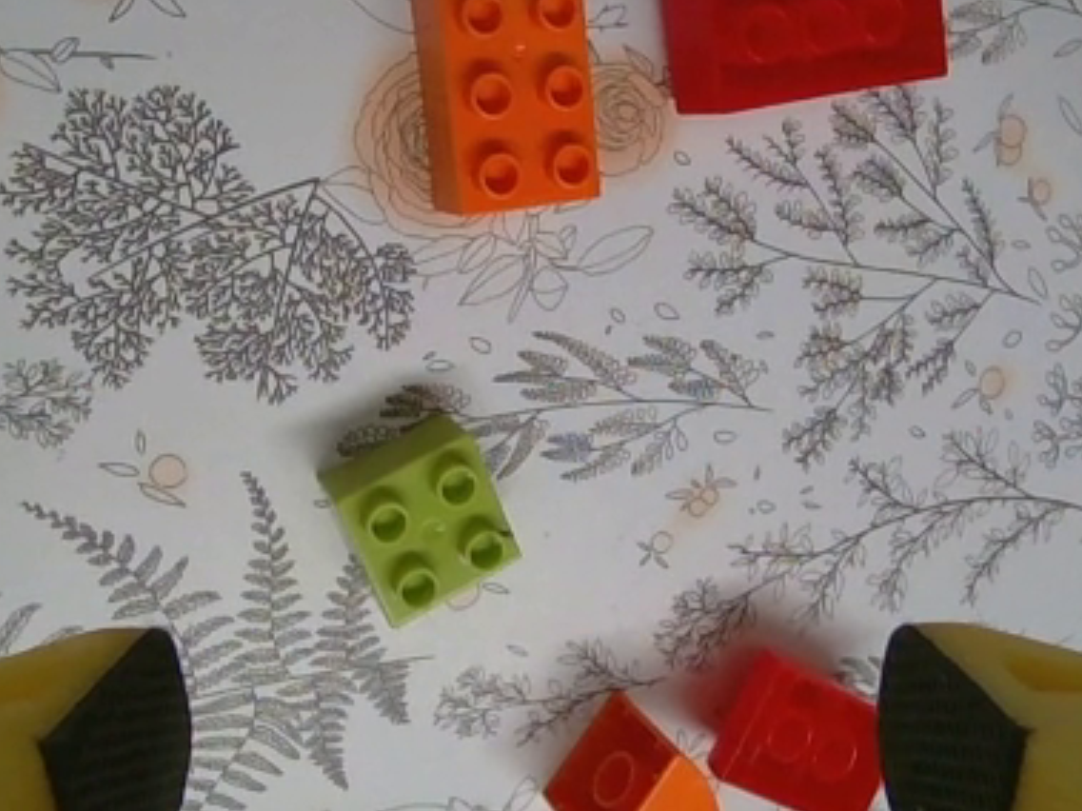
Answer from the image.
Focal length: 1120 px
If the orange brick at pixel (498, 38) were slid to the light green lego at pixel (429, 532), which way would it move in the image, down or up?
down

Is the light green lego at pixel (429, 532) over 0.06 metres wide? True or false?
False.

